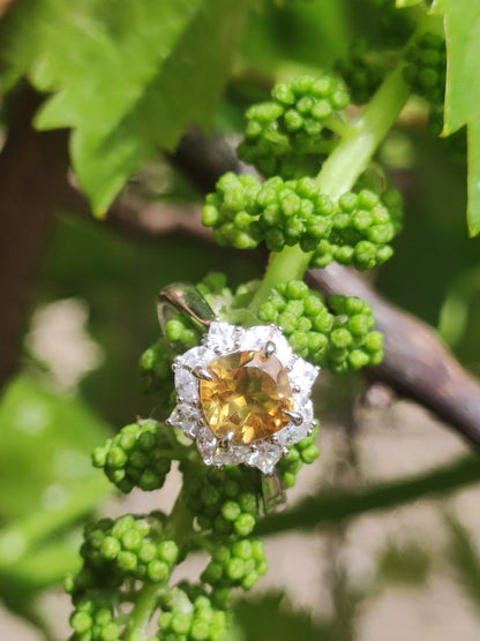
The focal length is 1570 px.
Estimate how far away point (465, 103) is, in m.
0.15
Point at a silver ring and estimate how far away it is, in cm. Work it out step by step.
Position in the image: (241, 379)
Edges: (179, 283), (283, 502)
Apparent size = √((283 − 179)² + (502 − 283)²) = 242 px
Real size ≈ 2.2 cm
Distance from the camera = focal length × real size ÷ apparent size = 1570 × 2.2 ÷ 242 = 14.3 cm
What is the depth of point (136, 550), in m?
0.15
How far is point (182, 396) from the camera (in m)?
0.14
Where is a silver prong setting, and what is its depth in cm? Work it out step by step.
Position in the image: (203, 371)
Edges: (219, 322), (264, 473)
Apparent size = √((264 − 219)² + (473 − 322)²) = 158 px
Real size ≈ 1.5 cm
Distance from the camera = focal length × real size ÷ apparent size = 1570 × 1.5 ÷ 158 = 14.9 cm
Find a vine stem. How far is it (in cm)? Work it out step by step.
Position in the image: (342, 172)
Edges: (254, 313), (399, 63)
Apparent size = √((399 − 254)² + (313 − 63)²) = 289 px
Real size ≈ 2.8 cm
Distance from the camera = focal length × real size ÷ apparent size = 1570 × 2.8 ÷ 289 = 15.2 cm
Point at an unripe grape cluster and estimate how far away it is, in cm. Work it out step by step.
Position in the image: (305, 218)
Edges: (205, 204), (397, 232)
Apparent size = √((397 − 205)² + (232 − 204)²) = 194 px
Real size ≈ 1.8 cm
Distance from the camera = focal length × real size ÷ apparent size = 1570 × 1.8 ÷ 194 = 14.6 cm
